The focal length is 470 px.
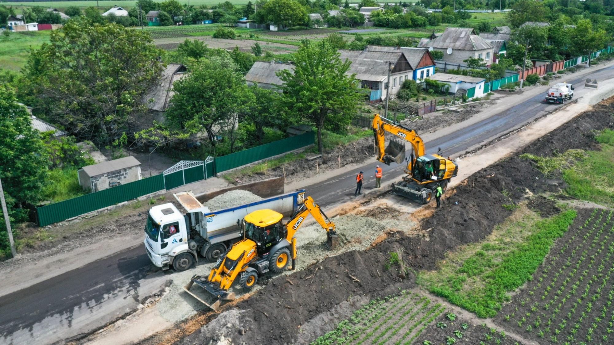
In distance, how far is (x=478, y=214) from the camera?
24.9 meters

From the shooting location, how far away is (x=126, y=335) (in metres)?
16.7

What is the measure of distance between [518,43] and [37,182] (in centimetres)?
7593

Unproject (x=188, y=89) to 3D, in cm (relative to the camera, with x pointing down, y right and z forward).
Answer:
(-563, -799, 3155)

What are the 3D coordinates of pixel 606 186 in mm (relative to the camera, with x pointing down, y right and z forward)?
(885, 19159, 29844)

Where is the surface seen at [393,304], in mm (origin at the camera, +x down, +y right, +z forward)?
(5158, 3396, 18250)

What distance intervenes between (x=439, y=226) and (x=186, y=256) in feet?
40.8

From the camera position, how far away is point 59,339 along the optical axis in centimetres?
1656

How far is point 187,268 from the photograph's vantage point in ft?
66.6

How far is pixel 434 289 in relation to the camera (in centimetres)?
1897

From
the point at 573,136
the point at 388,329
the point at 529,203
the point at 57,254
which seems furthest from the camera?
the point at 573,136

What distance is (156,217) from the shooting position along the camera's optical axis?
1958 cm

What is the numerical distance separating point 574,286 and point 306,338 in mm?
11469

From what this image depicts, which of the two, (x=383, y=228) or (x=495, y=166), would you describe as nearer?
(x=383, y=228)

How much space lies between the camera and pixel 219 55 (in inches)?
2000

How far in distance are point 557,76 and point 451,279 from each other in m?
60.5

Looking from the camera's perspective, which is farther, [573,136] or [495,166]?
[573,136]

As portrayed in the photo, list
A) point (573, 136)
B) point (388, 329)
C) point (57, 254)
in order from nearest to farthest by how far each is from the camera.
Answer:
point (388, 329), point (57, 254), point (573, 136)

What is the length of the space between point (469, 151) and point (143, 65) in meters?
26.1

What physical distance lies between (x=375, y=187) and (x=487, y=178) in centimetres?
706

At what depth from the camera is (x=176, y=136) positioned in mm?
30953

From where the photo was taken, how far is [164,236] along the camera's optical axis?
19.4 metres

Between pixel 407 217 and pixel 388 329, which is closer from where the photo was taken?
pixel 388 329
